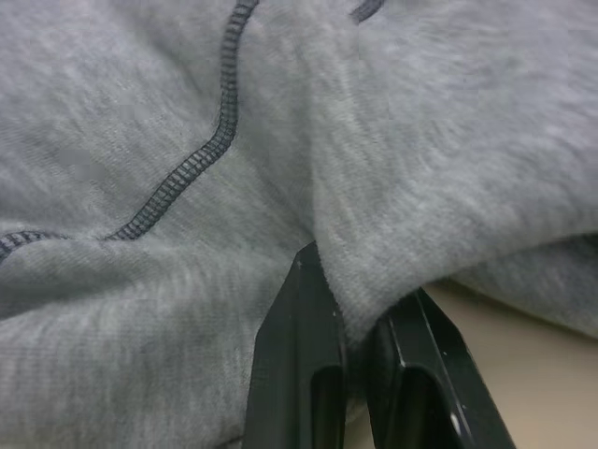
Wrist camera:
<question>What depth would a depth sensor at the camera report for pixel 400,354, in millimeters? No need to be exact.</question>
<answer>approximately 59 mm</answer>
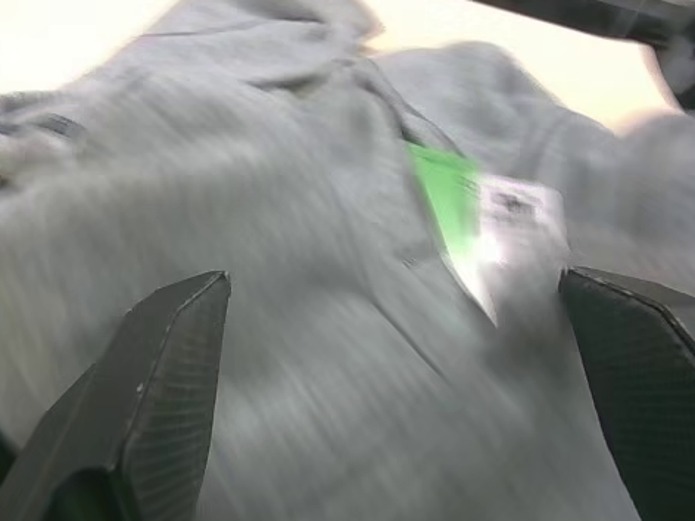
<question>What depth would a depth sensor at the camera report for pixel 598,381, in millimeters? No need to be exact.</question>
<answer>approximately 90 mm</answer>
